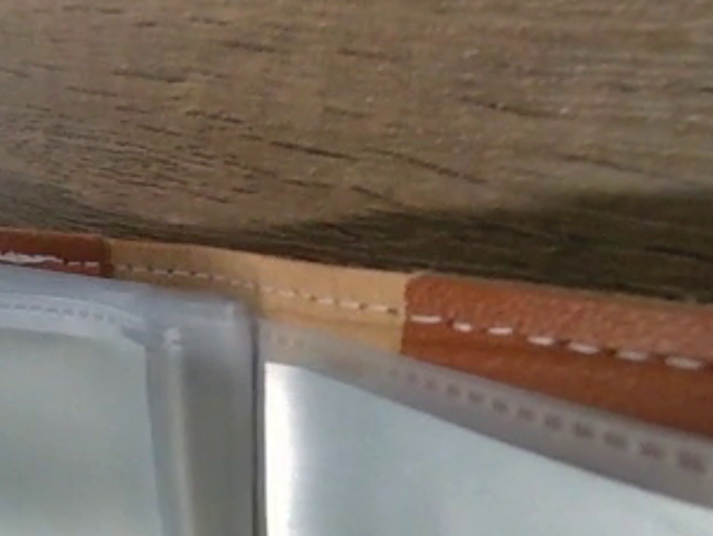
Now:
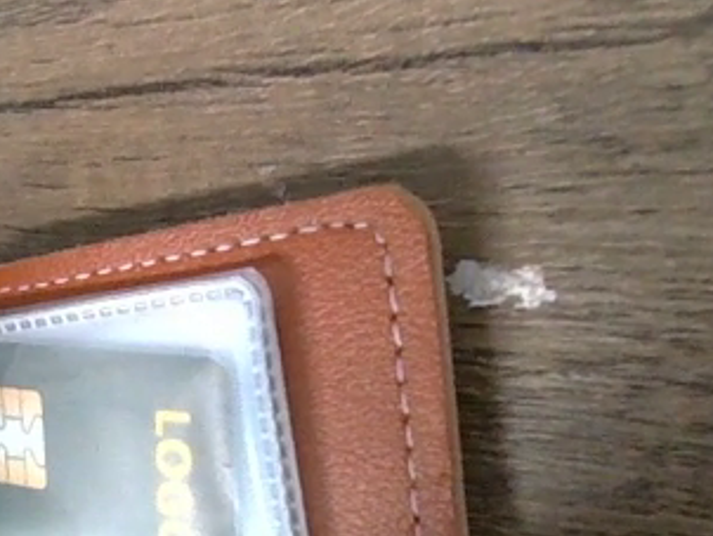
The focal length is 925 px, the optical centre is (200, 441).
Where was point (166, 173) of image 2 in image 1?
out of view
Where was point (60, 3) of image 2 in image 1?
out of view
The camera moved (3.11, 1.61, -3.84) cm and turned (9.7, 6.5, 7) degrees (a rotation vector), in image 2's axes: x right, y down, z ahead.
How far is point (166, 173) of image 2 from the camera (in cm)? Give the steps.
Same point in image 1: out of view, so can't triangulate
Estimated depth ≈ 10.1 cm
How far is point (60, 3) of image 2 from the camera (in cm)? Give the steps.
Same point in image 1: out of view, so can't triangulate
Estimated depth ≈ 10.7 cm
